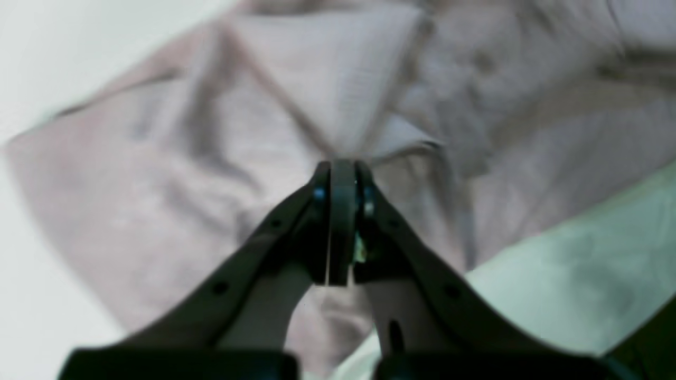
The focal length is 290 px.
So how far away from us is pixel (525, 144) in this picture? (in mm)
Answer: about 160 millimetres
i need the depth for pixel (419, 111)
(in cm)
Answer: about 15.4 centimetres
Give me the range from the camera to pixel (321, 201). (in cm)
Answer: about 9.6 centimetres
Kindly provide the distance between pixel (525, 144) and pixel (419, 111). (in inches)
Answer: about 2.5 inches
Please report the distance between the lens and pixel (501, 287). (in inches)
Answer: about 7.1 inches
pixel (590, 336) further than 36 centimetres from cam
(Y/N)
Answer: N
